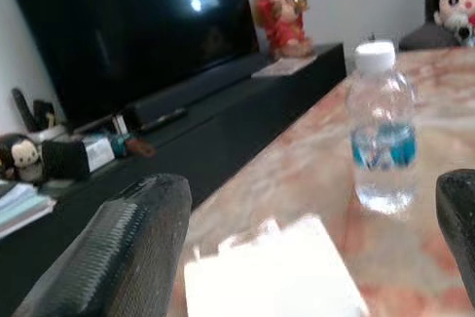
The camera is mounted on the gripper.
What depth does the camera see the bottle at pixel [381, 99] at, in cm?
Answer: Around 31.6cm.
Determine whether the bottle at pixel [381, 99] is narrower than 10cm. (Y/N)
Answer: Y.
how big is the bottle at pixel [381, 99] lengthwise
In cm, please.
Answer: Around 14.7cm.
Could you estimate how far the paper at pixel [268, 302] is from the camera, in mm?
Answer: Around 261mm.
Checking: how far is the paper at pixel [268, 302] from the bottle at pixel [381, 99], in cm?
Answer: Around 17.6cm.
